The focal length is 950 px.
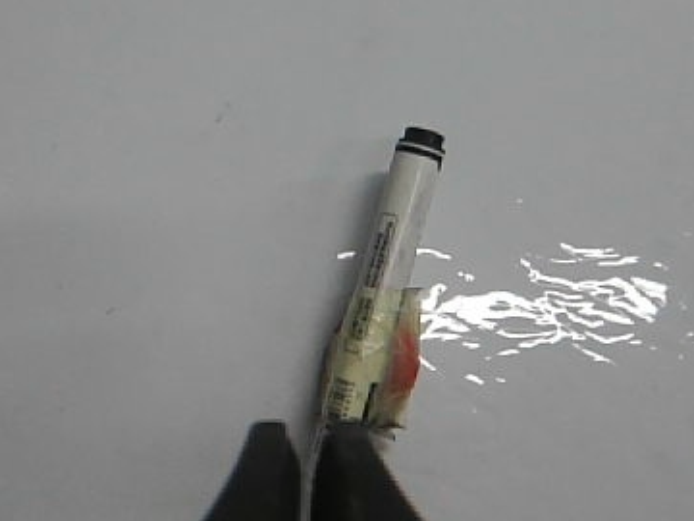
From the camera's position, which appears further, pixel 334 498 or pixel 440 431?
pixel 440 431

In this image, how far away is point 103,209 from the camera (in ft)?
0.988

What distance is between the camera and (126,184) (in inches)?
11.88

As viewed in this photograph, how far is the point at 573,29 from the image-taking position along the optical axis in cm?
31.7

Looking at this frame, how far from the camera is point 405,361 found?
295mm

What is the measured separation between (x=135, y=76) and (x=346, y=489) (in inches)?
9.16

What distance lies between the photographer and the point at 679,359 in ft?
1.041

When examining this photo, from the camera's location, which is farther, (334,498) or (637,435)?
(637,435)

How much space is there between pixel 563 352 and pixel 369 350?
0.072m

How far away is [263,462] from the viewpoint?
102mm

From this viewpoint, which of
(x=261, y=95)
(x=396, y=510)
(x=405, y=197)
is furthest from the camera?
(x=261, y=95)

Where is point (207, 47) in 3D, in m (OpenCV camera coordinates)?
(-0.045, -0.069, 0.305)

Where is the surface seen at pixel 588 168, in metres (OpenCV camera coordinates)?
(0.080, -0.030, 0.317)

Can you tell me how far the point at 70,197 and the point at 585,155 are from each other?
0.552 feet

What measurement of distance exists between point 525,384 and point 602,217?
61mm

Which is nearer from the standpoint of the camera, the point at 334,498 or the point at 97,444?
the point at 334,498

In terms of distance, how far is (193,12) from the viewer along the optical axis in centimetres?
30.5

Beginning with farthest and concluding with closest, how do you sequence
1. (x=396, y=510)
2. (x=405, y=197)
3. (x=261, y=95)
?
(x=261, y=95), (x=405, y=197), (x=396, y=510)

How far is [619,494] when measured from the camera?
1.029 feet

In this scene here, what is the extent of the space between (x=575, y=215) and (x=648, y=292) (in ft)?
0.114

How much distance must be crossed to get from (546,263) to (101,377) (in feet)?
0.487

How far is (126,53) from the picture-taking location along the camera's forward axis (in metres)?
0.303

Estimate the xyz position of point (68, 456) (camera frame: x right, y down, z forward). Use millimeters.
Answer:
(-87, 61, 298)
